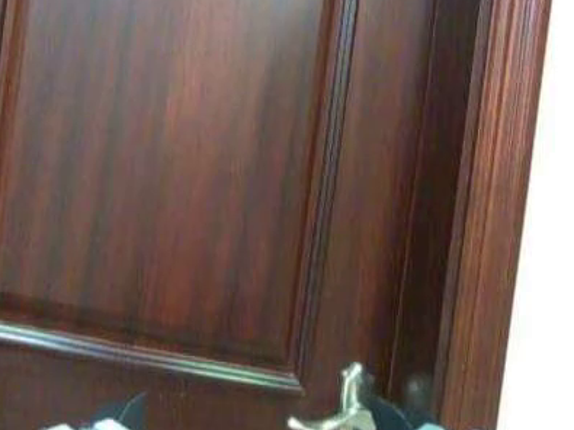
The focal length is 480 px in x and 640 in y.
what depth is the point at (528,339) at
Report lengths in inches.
23.4 in
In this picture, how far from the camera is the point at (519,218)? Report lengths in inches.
22.2 in
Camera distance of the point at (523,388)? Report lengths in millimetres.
592 mm
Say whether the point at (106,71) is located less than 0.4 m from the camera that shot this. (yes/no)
no
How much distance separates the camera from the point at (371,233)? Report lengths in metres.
0.644 m
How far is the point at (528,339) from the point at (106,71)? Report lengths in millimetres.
564 mm
